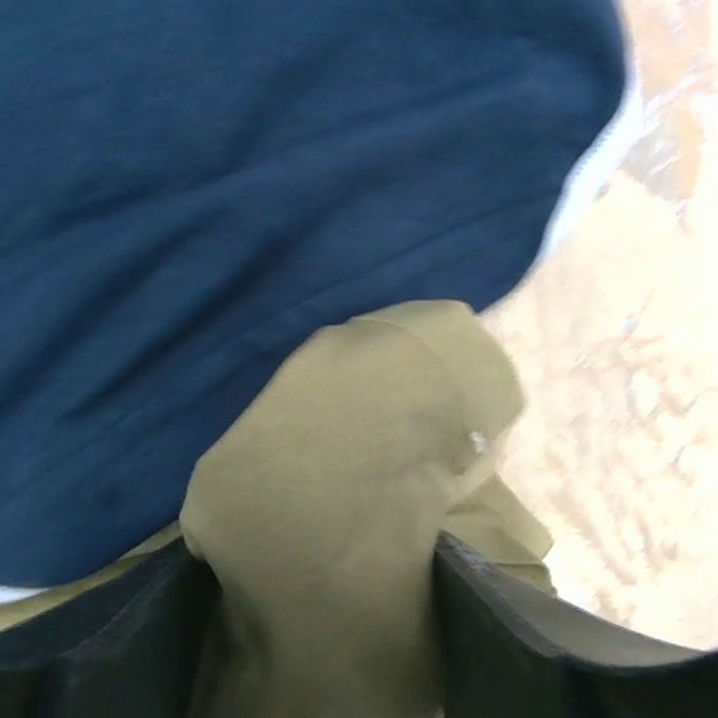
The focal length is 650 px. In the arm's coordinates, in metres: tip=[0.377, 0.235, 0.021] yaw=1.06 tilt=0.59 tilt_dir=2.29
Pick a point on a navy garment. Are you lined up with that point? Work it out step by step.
Navy garment: pixel (33, 223)
Going straight down, the gripper lands at: (311, 527)
Offset right in the picture ~ -0.056 m
Offset up in the picture ~ 0.067 m
Picture right, in the arm's axes = (cos(yaw), sin(yaw)) = (cos(1.06), sin(1.06)) = (0.489, 0.872)
Picture up, in the arm's axes = (-sin(yaw), cos(yaw)) = (-0.872, 0.489)
Move = offset right * picture right + offset up * picture up = -0.056 * (0.489, 0.872) + 0.067 * (-0.872, 0.489) = (-0.086, -0.016) m
Target = tip + move = (0.377, 0.235) + (-0.086, -0.016) = (0.291, 0.219) m
Length of the move = sqrt((-0.086)**2 + (-0.016)**2) = 0.087 m
Lined up (within 0.02 m)? 0.087 >= 0.02, so no
